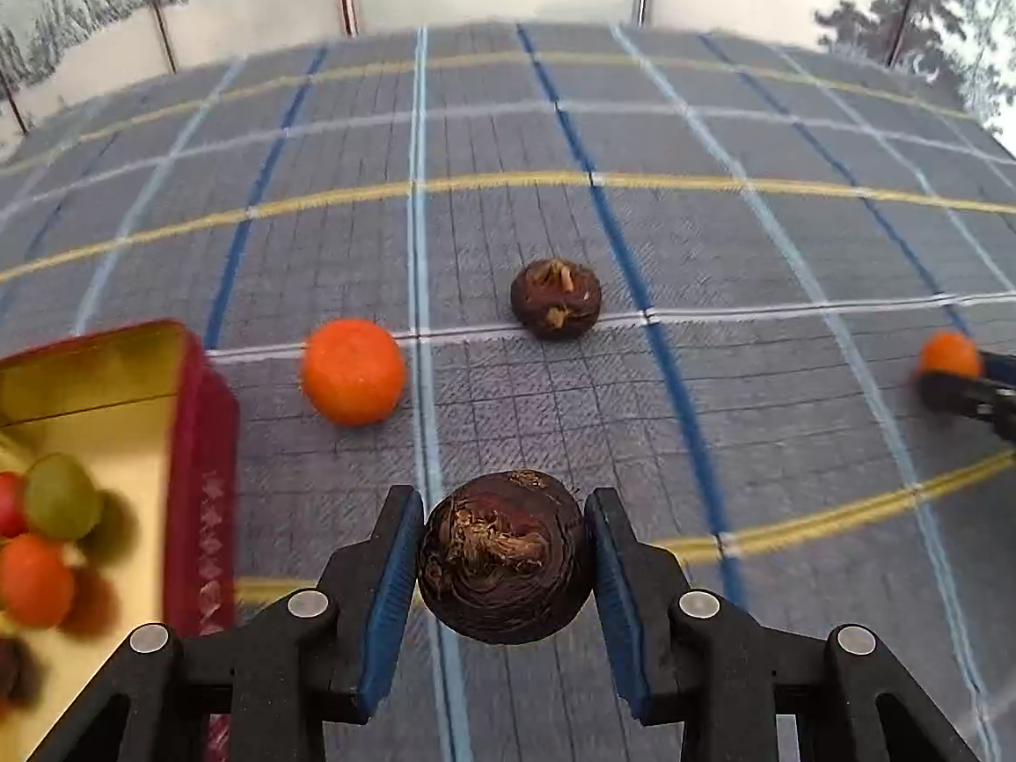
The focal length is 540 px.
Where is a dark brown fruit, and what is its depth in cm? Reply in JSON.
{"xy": [553, 294], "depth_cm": 22.4}
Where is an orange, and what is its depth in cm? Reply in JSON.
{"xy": [354, 365], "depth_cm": 19.1}
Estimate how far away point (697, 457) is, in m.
0.198
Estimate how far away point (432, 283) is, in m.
0.258
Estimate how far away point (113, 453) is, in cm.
19.7
